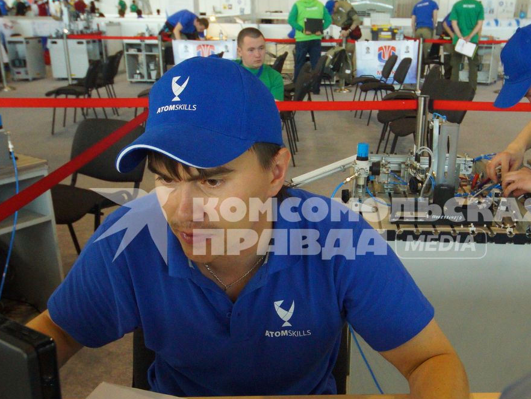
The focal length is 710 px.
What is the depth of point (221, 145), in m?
0.84
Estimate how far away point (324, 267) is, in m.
1.00
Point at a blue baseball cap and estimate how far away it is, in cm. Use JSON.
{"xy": [206, 116], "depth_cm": 84.4}
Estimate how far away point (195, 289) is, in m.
0.98
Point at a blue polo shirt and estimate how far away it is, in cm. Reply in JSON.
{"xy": [260, 315], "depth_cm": 99.4}
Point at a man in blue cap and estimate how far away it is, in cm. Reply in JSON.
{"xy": [254, 273], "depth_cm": 99.7}
